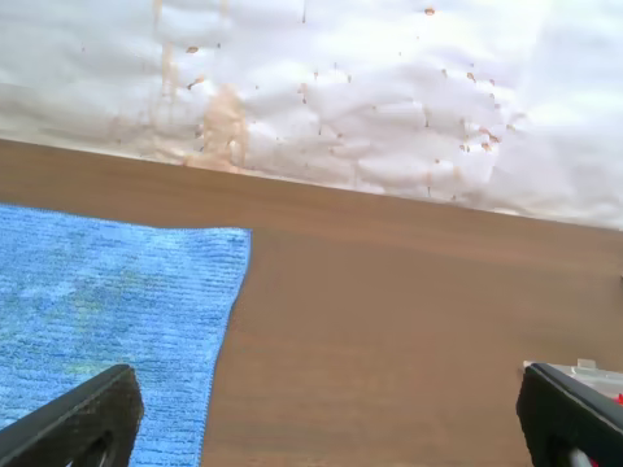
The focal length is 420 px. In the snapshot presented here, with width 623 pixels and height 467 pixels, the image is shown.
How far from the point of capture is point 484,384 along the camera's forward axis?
33.1 cm

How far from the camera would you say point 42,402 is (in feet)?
0.862

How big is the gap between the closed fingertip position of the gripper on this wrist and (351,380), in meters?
0.234

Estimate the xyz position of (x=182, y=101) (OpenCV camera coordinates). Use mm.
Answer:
(-175, -179, 575)

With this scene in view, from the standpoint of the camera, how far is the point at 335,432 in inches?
10.86

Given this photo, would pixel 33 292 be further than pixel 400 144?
No

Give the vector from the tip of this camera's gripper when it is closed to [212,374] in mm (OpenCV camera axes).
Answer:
(-72, 63, 201)

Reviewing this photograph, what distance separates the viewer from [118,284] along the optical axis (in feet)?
1.210

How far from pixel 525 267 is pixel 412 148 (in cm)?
22.1

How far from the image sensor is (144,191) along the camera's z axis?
52.6 cm

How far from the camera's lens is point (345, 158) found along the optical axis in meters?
0.608

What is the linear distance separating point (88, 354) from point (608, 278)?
0.563 meters

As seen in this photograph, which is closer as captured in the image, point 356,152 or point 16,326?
point 16,326

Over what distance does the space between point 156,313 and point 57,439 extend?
0.285m

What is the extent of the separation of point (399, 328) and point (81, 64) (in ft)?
1.710

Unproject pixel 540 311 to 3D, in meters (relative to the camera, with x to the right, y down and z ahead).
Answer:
(0.236, 0.081, 0.427)

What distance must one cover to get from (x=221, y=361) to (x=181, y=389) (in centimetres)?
3.8

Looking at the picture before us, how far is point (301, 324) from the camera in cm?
36.2

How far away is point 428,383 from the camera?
12.79 inches

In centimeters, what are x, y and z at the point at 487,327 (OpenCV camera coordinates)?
(16.7, 8.9, 39.4)

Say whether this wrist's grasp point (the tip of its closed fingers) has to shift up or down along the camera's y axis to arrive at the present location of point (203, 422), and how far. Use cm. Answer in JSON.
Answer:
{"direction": "down", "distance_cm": 8.4}

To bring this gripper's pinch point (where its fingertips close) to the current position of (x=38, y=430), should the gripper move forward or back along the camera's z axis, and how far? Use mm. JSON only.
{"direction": "back", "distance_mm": 26}

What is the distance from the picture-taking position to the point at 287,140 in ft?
1.960

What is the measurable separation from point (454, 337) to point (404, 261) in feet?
0.391

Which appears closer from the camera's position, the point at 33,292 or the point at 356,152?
the point at 33,292

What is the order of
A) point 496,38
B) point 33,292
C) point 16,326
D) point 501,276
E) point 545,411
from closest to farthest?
point 545,411
point 16,326
point 33,292
point 501,276
point 496,38

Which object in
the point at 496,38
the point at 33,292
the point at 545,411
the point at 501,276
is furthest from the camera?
the point at 496,38
